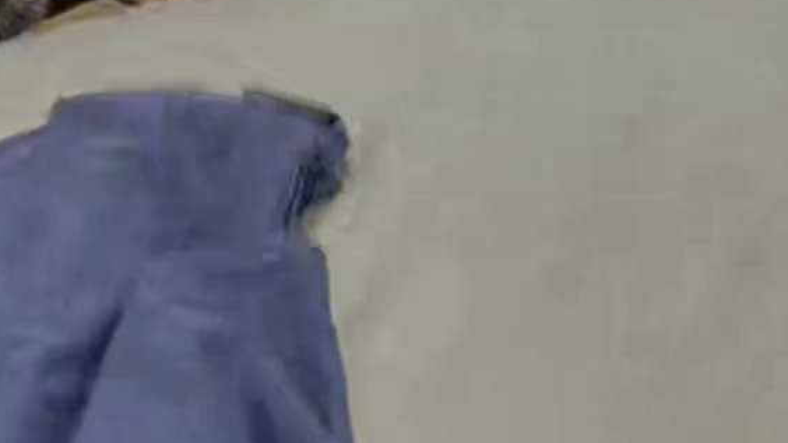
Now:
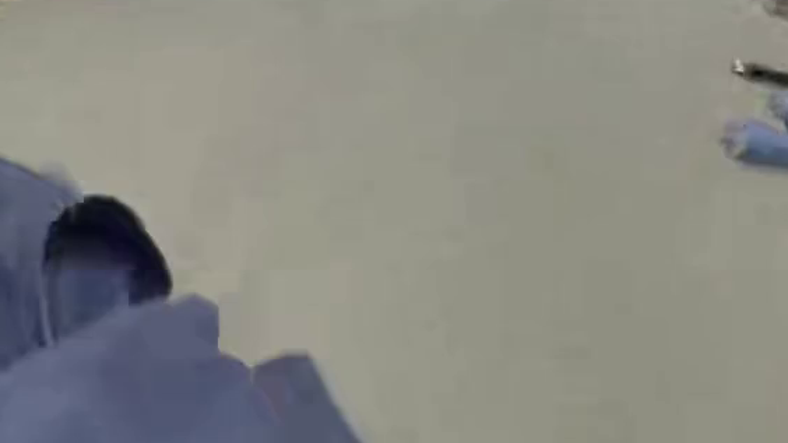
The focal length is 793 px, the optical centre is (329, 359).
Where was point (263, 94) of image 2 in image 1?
[422, 50]
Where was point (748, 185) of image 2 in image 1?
out of view
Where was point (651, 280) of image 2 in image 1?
[777, 162]
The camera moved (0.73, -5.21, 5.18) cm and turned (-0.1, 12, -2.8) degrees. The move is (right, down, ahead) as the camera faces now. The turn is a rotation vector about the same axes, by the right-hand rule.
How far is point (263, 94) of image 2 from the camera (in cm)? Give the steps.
In image 1: (422, 50)
Lens distortion: too large to triangulate
Depth ≈ 50.6 cm
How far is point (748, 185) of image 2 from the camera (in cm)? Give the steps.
In image 1: out of view, so can't triangulate
Depth ≈ 39.5 cm
